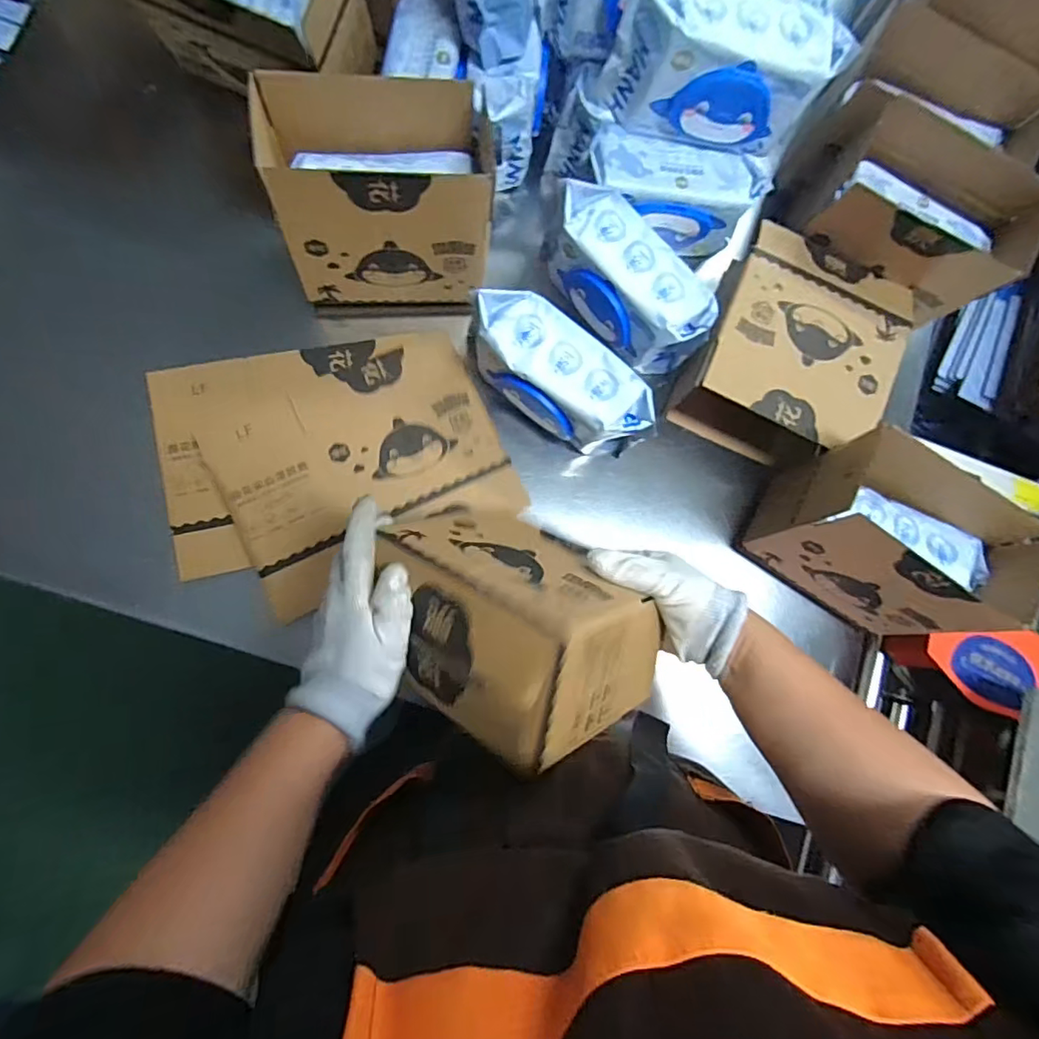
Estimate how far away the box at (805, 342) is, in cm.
60.7
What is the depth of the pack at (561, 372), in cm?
57.8
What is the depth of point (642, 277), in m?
0.555
